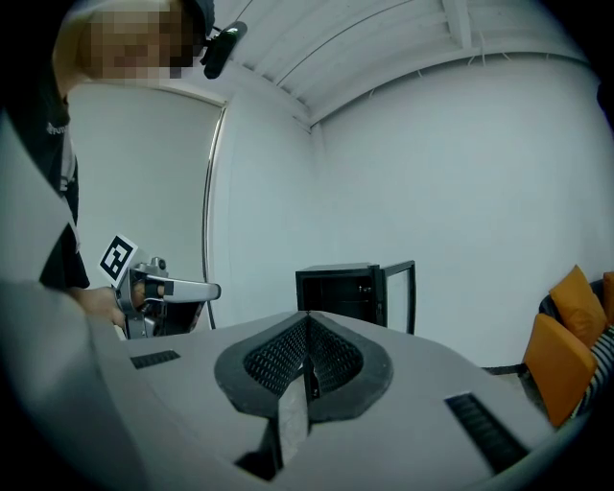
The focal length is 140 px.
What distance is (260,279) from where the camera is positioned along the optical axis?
968mm

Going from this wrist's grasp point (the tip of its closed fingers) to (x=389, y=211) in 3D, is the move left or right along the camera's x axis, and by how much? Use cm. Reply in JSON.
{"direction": "right", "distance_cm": 69.3}

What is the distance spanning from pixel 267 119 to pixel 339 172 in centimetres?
90.0

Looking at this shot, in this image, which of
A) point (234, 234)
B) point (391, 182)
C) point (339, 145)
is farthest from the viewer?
point (339, 145)

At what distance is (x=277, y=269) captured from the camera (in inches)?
42.45

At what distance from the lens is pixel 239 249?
34.46 inches

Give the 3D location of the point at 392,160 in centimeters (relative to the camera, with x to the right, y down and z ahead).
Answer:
(75.6, -76.0, 108.7)

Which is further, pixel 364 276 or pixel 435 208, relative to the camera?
pixel 435 208

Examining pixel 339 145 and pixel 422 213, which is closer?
pixel 422 213

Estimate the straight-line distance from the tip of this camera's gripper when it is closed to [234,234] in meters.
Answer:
0.893

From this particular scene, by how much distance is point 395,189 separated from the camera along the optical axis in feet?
3.563

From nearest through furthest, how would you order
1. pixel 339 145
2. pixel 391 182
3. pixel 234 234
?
pixel 234 234 → pixel 391 182 → pixel 339 145

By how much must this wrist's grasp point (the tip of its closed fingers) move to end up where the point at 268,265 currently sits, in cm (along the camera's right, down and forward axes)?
(-28.7, 9.3, 91.6)

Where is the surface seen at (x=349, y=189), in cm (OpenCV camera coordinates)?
(41.4, -56.3, 138.1)

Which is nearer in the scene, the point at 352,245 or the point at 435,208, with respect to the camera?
the point at 435,208

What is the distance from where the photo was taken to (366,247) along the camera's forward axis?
125.8cm

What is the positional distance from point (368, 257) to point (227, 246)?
1.117 m

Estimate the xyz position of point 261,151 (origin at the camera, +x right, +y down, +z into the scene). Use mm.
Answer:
(-384, -757, 1029)

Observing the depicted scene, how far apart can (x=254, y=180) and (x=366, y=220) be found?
1.001 m

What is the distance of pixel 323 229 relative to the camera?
5.080 ft

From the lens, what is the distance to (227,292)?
2.601 ft

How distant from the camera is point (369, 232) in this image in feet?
4.071

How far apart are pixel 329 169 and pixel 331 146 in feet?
1.059

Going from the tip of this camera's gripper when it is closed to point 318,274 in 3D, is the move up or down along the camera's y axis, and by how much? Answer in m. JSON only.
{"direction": "down", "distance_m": 0.091}

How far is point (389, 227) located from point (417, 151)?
2.348ft

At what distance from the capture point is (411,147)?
96.5cm

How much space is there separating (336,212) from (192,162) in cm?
134.5
